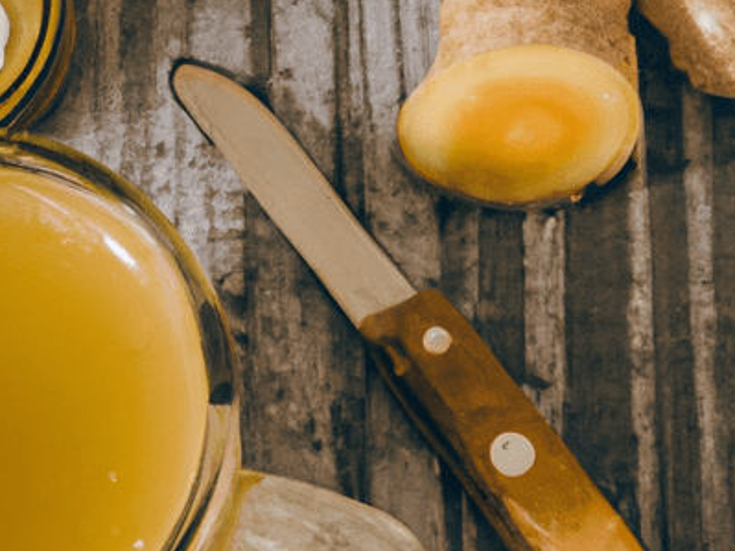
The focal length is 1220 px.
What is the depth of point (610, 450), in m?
0.250
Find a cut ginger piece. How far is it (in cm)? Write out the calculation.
Pixel: (522, 126)
Edges: (398, 135), (640, 115)
Span in pixels = √((640 - 398)² + (135 - 115)²) = 243 px
True span ≈ 4.9 cm
Distance from the camera = focal length · true span / span in pixels = 1220 · 4.9 / 243 = 24.6 cm
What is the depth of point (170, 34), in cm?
26.0
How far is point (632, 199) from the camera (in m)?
0.254
